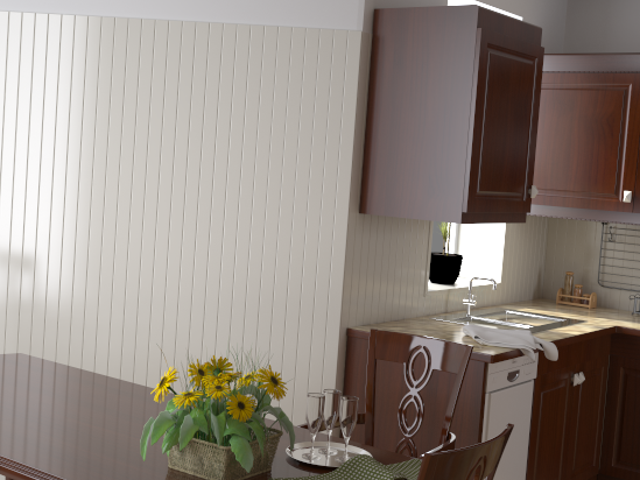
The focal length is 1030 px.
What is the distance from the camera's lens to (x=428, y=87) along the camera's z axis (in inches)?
149

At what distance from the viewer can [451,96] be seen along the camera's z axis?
373 centimetres

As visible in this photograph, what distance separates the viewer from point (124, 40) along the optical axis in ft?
12.8

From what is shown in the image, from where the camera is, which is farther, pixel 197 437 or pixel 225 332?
pixel 225 332

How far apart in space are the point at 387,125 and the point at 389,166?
0.51ft

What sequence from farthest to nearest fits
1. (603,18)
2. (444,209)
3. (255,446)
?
(603,18)
(444,209)
(255,446)

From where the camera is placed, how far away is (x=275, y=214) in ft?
12.9

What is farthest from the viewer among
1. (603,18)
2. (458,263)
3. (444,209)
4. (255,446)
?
(603,18)

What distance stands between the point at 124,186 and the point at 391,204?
3.37 feet

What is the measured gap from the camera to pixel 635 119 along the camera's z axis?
15.5ft

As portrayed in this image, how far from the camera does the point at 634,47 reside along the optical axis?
5.18 meters

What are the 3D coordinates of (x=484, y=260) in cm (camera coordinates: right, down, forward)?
(80, 10, 510)

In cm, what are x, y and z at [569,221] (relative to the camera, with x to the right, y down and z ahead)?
(128, -9, 539)

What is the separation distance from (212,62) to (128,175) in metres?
0.54

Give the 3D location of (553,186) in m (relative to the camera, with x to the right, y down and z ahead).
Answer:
(1.10, -0.25, 4.95)

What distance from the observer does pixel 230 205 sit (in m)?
3.93

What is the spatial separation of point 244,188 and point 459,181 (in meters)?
0.82

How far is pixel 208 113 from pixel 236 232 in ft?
1.53

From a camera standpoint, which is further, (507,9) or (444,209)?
(507,9)

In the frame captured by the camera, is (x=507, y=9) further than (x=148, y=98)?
Yes

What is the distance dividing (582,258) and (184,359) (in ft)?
7.69

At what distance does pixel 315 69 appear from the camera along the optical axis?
153 inches

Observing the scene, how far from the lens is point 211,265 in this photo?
3.95 metres
